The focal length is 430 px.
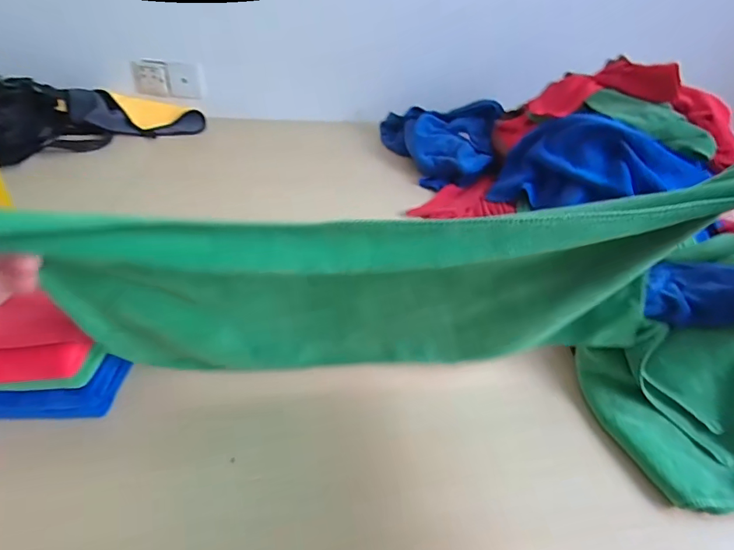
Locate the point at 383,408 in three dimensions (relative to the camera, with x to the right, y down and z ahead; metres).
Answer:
(0.021, 0.164, 0.532)

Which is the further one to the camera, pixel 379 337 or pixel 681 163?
pixel 681 163

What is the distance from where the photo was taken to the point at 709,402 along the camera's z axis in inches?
19.14

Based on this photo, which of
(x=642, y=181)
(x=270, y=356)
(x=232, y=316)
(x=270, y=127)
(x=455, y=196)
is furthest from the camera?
(x=270, y=127)

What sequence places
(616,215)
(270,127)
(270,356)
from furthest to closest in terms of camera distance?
(270,127) → (270,356) → (616,215)

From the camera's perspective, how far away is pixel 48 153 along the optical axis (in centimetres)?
112.2

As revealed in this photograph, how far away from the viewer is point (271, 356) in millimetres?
509

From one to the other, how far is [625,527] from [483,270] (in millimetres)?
294

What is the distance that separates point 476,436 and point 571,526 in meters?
0.127

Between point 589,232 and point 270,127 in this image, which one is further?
point 270,127

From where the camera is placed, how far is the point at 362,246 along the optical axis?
1.082 ft

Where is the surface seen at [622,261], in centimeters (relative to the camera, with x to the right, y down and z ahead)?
(25.7, -1.3, 42.9)

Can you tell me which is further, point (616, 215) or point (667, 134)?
point (667, 134)

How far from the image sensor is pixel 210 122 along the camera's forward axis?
1.297m

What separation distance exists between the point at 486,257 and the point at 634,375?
1.068 ft

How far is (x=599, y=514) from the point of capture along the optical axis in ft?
1.427

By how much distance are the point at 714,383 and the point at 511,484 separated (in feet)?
0.864

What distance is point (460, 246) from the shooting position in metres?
0.333

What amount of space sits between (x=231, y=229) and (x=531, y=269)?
12.39 inches

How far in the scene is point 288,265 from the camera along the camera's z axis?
324 millimetres

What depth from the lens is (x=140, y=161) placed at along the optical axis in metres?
1.101

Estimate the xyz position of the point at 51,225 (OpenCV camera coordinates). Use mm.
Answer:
(-189, -30, 266)

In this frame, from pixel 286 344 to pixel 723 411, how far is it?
502 millimetres
